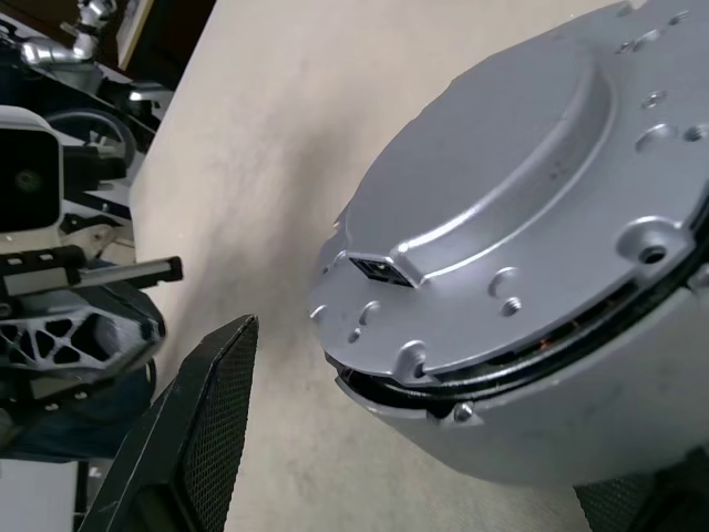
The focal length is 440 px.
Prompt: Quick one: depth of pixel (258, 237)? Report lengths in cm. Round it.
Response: 26 cm

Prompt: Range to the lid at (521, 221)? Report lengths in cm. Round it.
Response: 7 cm

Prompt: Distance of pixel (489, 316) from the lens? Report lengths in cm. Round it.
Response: 6 cm

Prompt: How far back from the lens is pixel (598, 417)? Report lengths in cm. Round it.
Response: 6 cm

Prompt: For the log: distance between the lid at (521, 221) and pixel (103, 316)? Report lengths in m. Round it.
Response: 0.14 m

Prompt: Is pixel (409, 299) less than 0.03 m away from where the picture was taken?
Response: no

